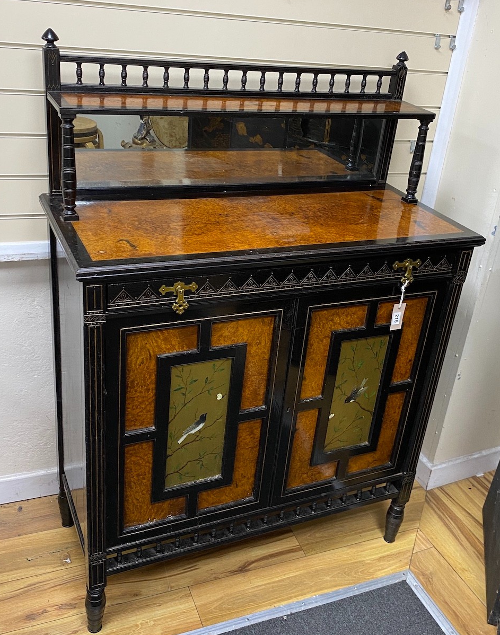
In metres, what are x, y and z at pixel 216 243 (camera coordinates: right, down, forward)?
(-0.08, -0.18, 1.64)

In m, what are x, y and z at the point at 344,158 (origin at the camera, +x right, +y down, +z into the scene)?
(0.30, -0.51, 2.17)

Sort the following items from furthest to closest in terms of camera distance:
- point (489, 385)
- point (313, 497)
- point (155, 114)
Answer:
1. point (489, 385)
2. point (313, 497)
3. point (155, 114)

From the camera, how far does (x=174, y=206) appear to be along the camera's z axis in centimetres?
186

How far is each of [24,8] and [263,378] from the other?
114cm

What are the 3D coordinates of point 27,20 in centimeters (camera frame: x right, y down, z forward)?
(-58, -77, 174)

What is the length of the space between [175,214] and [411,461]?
1123 millimetres

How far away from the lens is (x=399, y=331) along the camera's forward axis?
76.3 inches

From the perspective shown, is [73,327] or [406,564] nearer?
[73,327]

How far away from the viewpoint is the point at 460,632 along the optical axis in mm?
2045

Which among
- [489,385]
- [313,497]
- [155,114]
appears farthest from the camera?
[489,385]

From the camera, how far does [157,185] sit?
190cm

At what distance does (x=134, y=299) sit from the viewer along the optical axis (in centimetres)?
153

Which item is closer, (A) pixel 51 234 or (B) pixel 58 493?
(A) pixel 51 234

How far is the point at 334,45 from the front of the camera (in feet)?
6.81

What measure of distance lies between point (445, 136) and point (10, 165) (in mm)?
1442

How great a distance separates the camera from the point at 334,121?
2.11m

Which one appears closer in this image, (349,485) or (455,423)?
(349,485)

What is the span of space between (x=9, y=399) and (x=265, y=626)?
1.10 m

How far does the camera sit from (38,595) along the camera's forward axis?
6.69 ft

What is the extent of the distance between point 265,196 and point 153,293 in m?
0.64

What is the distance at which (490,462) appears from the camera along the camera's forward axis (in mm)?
2724

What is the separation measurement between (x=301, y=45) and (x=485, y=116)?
651 mm
